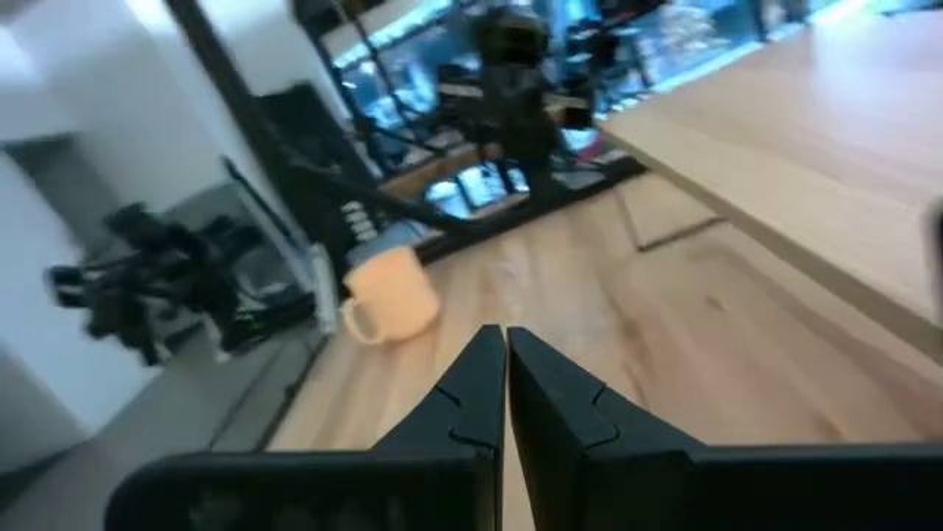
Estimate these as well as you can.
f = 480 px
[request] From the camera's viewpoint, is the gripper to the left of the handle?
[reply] No
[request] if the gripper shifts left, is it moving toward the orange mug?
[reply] Yes
